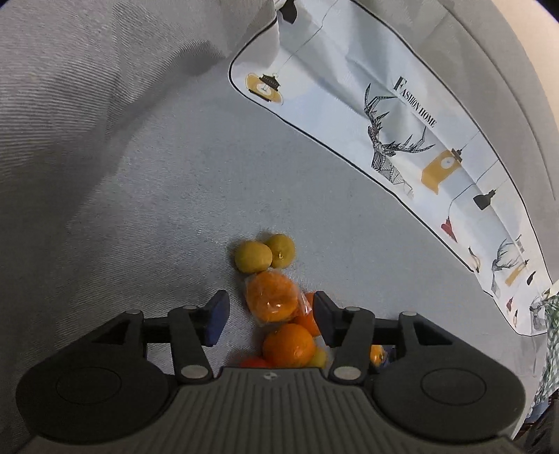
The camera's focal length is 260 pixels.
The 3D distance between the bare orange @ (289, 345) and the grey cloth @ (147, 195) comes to 6 in.
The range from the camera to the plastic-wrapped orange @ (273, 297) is 7 in.
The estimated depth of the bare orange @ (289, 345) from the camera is 7 in.
